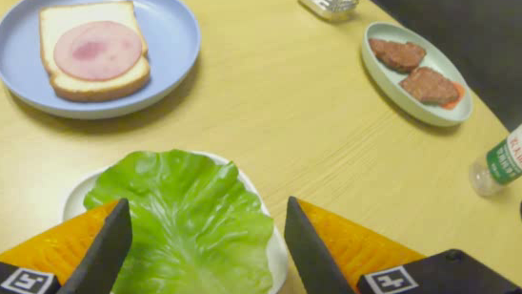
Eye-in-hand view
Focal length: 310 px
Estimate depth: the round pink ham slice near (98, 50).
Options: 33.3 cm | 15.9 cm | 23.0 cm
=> 23.0 cm
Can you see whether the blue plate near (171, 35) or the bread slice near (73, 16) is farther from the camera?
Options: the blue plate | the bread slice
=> the blue plate
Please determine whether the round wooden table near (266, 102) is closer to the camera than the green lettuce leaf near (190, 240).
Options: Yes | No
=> No
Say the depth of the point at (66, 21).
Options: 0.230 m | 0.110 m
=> 0.230 m
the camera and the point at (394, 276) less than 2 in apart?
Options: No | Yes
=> No
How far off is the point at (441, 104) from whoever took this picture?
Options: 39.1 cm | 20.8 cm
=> 39.1 cm
